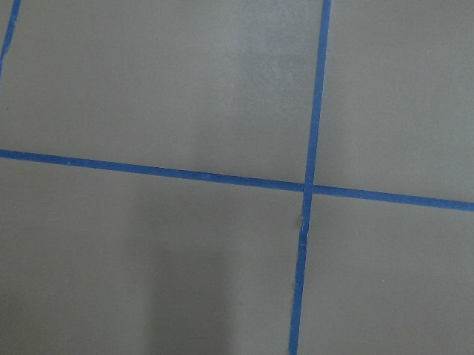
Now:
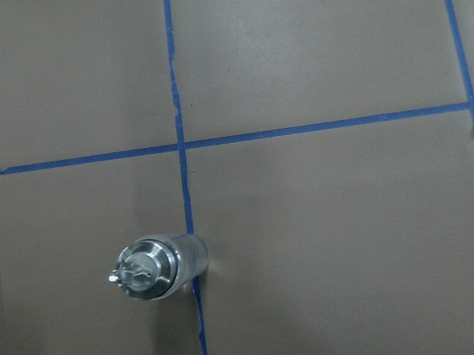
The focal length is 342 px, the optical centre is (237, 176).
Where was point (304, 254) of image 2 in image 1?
[73, 308]
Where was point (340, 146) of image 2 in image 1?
[150, 196]
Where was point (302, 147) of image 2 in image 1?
[109, 187]
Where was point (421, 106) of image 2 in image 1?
[252, 175]
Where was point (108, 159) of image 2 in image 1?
out of view
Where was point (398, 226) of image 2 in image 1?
[183, 304]
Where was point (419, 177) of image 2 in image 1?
[224, 255]
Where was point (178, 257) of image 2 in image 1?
out of view
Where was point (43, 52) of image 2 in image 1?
out of view
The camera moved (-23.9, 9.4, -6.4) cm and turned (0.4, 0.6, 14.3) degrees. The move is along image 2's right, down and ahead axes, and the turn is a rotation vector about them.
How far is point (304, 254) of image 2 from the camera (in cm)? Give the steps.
Same point in image 1: (73, 308)
Lens distortion: small
With the camera's turn undone = (73, 308) rotated by (-0.4, -0.6, -14.3) degrees = (106, 349)
Shift in x = 106 - 304 = -198 px
Pixels from centre = 106 - 237 = -131 px
Depth = (focal length * move right - pixels from centre * move ahead) / shift = (342 * (-23.9) - (-131) * (-6.4)) / (-198) = (-8173.8 - 838.4) / (-198) = -9012.2 / (-198) = 45.5 cm
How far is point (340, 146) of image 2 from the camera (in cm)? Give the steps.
Same point in image 1: (150, 196)
Lens distortion: small
With the camera's turn undone = (150, 196) rotated by (-0.4, -0.6, -14.3) degrees = (154, 220)
Shift in x = 154 - 340 = -186 px
Pixels from centre = 154 - 237 = -83 px
Depth = (focal length * move right - pixels from centre * move ahead) / shift = (342 * (-23.9) - (-83) * (-6.4)) / (-186) = (-8173.8 - 531.2) / (-186) = -8705 / (-186) = 46.8 cm
